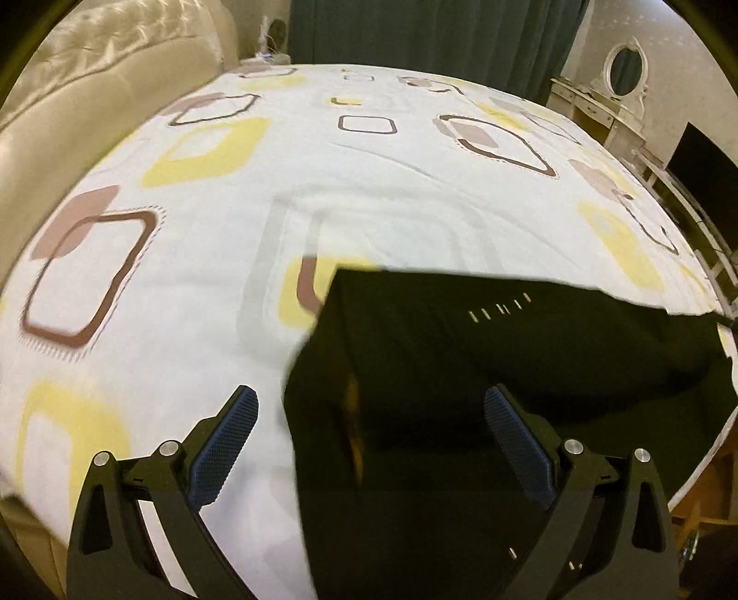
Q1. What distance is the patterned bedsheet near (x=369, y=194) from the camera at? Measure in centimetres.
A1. Looks like 31.8 cm.

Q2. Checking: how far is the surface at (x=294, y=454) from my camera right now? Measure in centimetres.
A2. Roughly 15.8 cm from the viewpoint.

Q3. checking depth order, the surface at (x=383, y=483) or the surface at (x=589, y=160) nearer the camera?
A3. The surface at (x=383, y=483) is the nearer one.

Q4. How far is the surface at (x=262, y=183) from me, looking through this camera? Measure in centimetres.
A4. Roughly 31.8 cm.

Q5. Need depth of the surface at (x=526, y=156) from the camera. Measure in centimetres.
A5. It's roughly 48.5 cm from the lens.

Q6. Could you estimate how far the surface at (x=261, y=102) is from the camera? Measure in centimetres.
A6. Its depth is about 54.0 cm.

